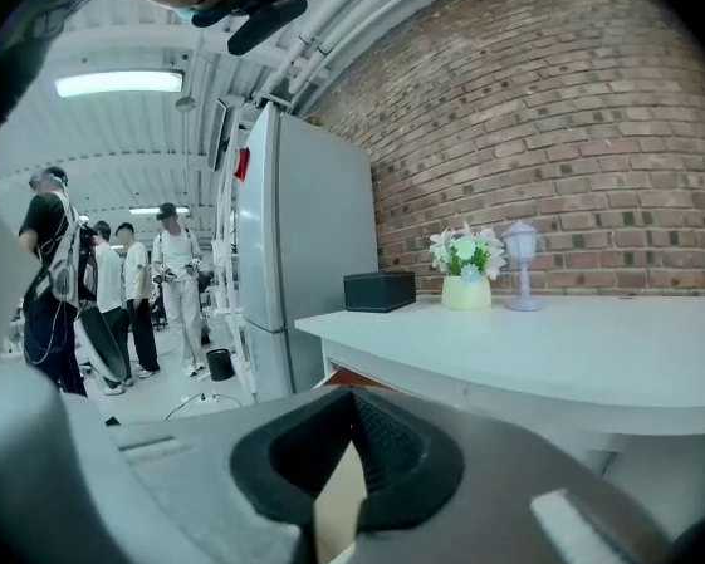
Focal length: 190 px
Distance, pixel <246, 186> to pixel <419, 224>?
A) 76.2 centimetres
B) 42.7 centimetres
A
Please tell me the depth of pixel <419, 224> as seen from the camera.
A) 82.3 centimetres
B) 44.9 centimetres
A
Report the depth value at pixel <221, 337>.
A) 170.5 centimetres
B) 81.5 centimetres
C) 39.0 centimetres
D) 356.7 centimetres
A
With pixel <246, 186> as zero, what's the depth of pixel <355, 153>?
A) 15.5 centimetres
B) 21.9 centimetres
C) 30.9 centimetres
A
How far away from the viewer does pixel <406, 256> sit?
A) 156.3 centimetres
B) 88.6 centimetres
B
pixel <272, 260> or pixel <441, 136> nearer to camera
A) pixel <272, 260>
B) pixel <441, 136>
A
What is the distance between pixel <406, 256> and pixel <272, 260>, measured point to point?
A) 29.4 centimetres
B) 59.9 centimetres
B
